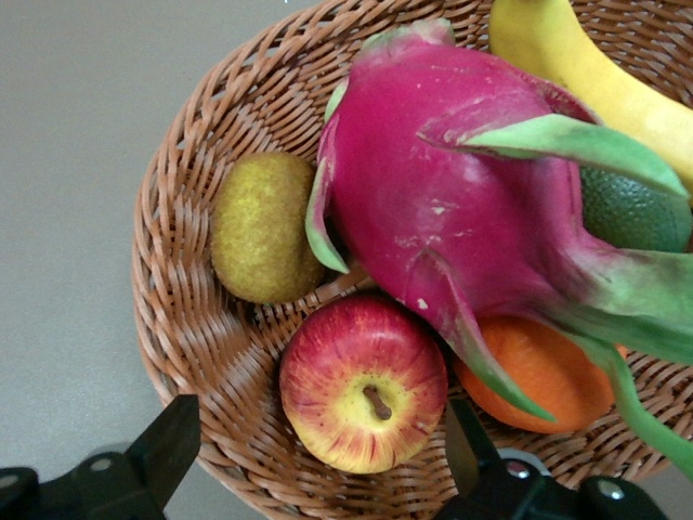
If I crop a thin strip at a time from the left side, which of the red apple at x=364, y=376 or the orange fruit at x=547, y=365 stays in the picture longer? -> the orange fruit
Suppose the lens faces south horizontally: is the yellow banana at x=537, y=35 more to the west or east of the image centre? -> west
Suppose a robot must pull the yellow banana at x=537, y=35, not push it, so it lines up with the image centre. Which side of the yellow banana at x=537, y=35 should the gripper hold, left or right? -> left
Would nudging the camera leftward bring the orange fruit at x=547, y=365 closer to the middle of the view? -> no
If the robot collected items in top-down order as shown in the photo, which of the magenta dragon fruit at x=450, y=156 or the yellow banana at x=537, y=35 would be collected earlier? -> the yellow banana
With scissors working up from the picture's bottom, which of the red apple at x=364, y=376 or the magenta dragon fruit at x=450, y=156 do they reach first? -> the red apple
